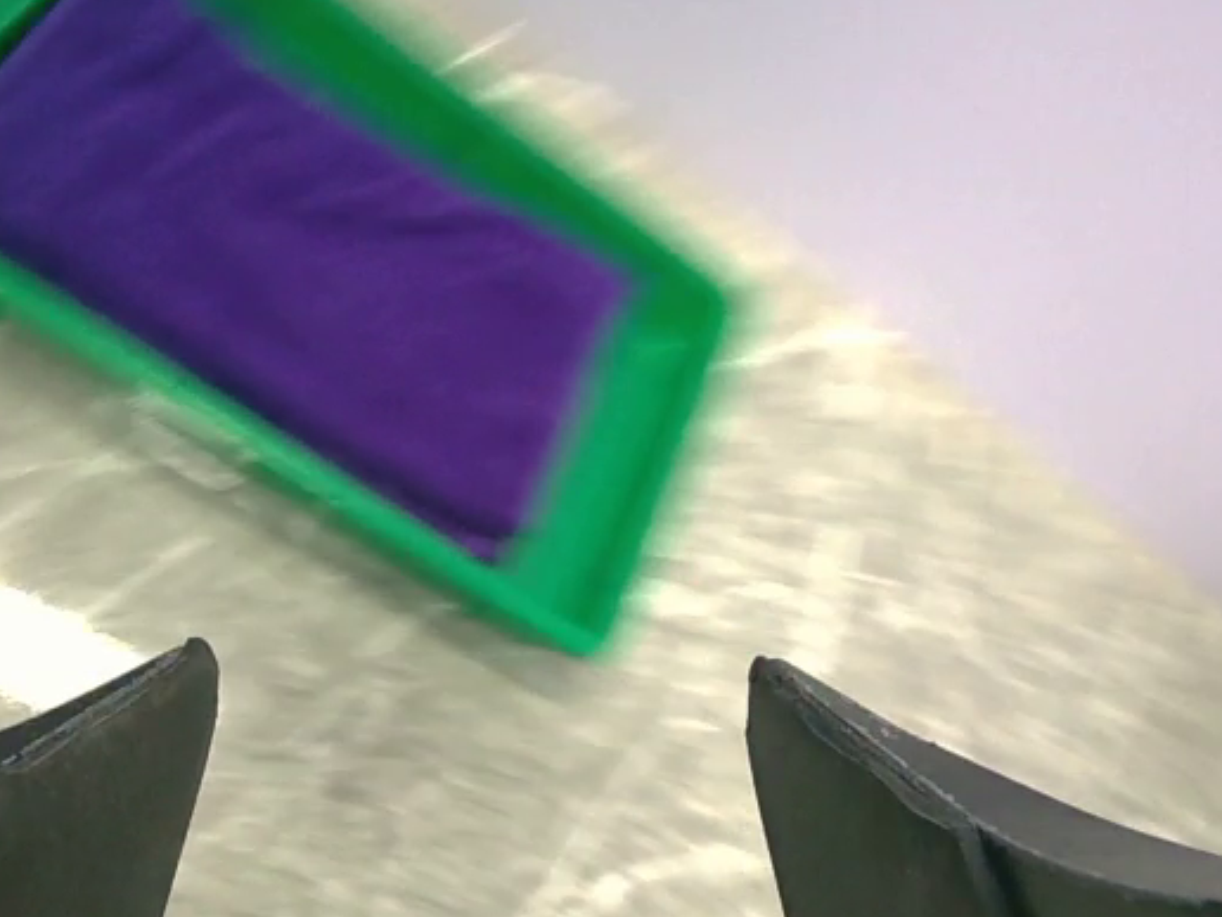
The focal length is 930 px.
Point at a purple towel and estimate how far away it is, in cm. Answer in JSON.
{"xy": [380, 309], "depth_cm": 45.0}
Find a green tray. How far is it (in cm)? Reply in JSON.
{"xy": [557, 586], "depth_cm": 49.1}
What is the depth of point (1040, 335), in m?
0.617
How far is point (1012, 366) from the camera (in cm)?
64.7
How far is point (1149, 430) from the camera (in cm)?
64.6
